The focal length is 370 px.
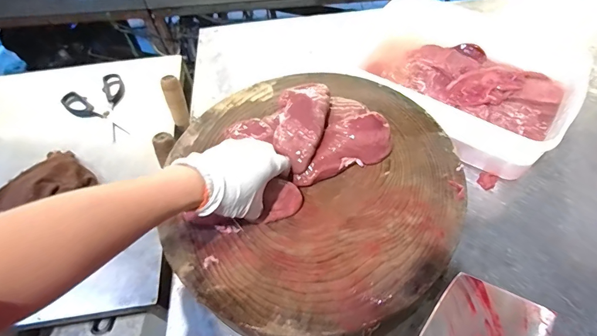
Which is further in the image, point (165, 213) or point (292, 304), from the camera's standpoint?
point (292, 304)

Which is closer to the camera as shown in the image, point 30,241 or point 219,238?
point 30,241

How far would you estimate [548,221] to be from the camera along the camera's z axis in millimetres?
533

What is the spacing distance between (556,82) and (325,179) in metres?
0.478

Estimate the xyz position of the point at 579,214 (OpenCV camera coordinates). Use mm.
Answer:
(429, 72, 529)

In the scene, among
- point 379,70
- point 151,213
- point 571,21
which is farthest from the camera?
point 571,21

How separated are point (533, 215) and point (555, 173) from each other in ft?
0.293

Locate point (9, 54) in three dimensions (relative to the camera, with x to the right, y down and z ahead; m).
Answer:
(-1.432, -0.557, 1.941)

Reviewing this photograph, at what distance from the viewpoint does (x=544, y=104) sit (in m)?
0.606

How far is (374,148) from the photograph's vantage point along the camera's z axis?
1.585ft

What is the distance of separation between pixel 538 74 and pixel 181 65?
2.311 ft

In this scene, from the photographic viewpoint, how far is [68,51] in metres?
1.565

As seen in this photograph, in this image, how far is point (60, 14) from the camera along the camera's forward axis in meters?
1.353

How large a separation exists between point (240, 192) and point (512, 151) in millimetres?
413

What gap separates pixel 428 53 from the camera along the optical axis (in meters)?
0.710

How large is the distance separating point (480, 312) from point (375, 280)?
11.4cm

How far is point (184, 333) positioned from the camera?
49.6 centimetres

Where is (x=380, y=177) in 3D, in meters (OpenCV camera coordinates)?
(0.111, 0.014, 0.484)

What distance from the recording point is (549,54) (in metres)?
0.686

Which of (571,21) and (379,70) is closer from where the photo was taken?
(379,70)

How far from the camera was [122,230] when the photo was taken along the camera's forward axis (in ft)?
1.032

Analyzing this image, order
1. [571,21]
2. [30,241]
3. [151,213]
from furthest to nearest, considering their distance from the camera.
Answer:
[571,21], [151,213], [30,241]

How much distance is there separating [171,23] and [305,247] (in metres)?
1.243
